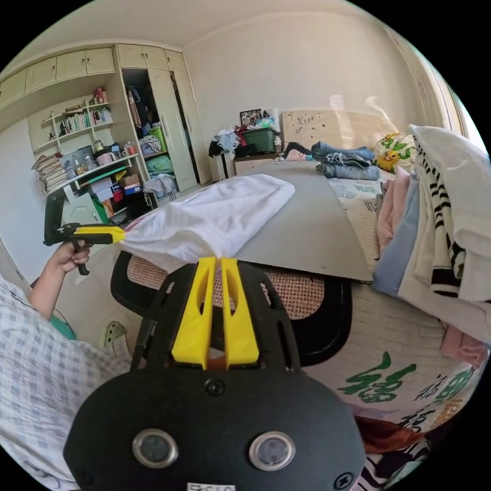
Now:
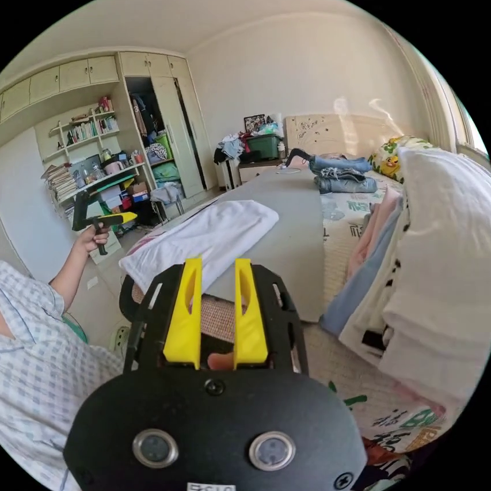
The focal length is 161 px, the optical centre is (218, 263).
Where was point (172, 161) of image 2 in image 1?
[166, 154]
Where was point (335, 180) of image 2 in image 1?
[340, 165]
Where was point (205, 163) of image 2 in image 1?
[199, 157]
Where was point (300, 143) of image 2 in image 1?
[297, 138]
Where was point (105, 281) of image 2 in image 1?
[94, 274]
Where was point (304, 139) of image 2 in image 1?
[300, 134]
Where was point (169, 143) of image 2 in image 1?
[163, 135]
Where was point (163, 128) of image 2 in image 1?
[157, 121]
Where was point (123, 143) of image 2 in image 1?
[116, 134]
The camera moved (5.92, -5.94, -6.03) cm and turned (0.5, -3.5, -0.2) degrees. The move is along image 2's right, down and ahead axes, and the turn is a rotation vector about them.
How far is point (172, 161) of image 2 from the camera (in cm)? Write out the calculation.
In image 1: (166, 154)
Lens distortion: too large to triangulate
Depth by eye ≈ 231.3 cm
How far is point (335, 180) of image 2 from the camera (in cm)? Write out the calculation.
In image 1: (340, 165)
Lens distortion: too large to triangulate
Depth by eye ≈ 56.4 cm
